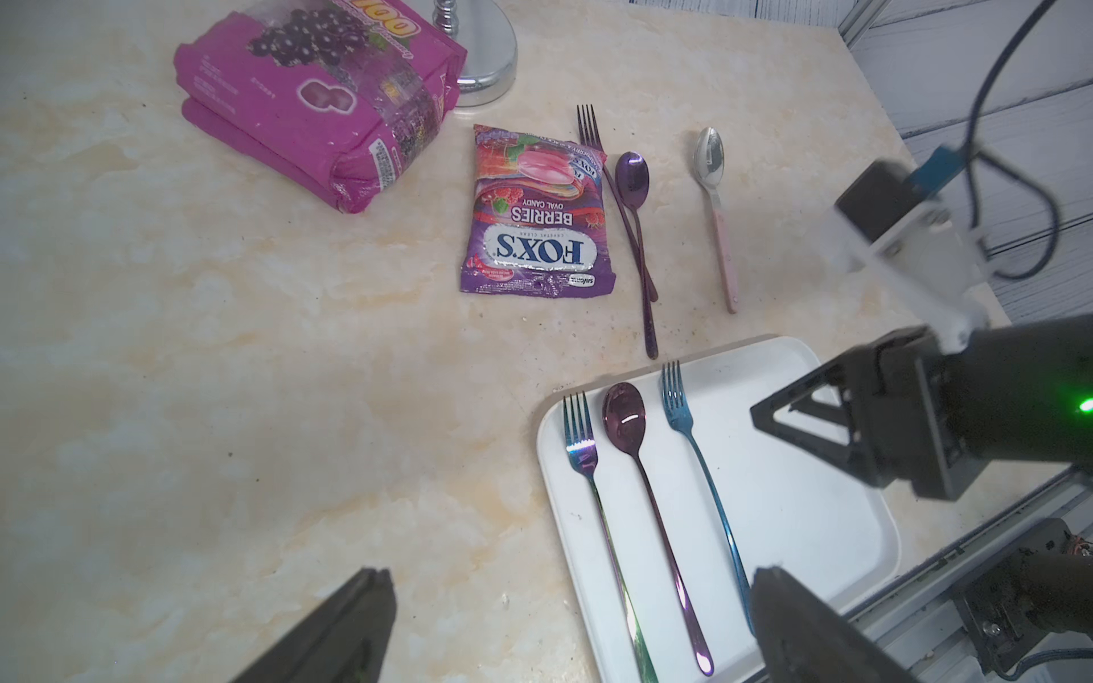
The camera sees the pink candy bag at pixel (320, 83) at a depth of 10 in.
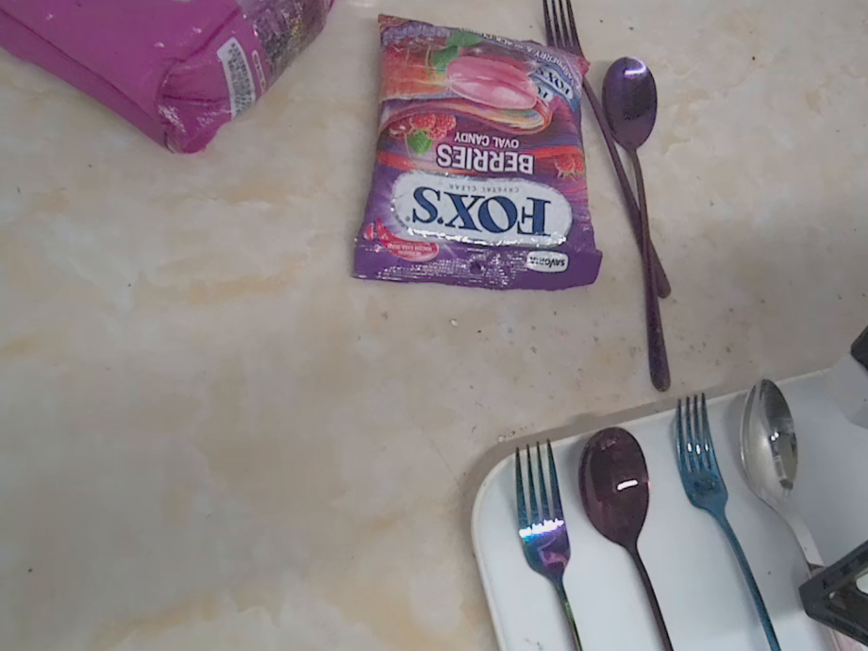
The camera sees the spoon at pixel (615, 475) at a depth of 12 in.
